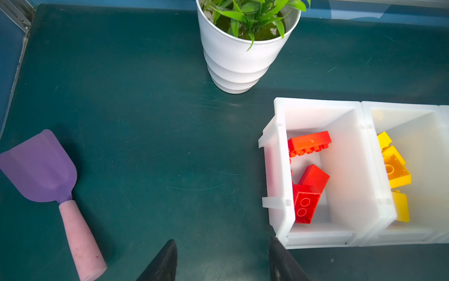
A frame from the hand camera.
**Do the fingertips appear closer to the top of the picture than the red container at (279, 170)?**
No

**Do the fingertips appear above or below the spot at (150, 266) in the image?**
Above

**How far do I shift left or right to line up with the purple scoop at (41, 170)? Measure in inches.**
Left 10in

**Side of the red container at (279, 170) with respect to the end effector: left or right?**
Right

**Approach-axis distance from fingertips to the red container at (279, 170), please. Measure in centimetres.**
9cm

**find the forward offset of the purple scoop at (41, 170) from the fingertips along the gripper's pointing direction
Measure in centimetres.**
13cm

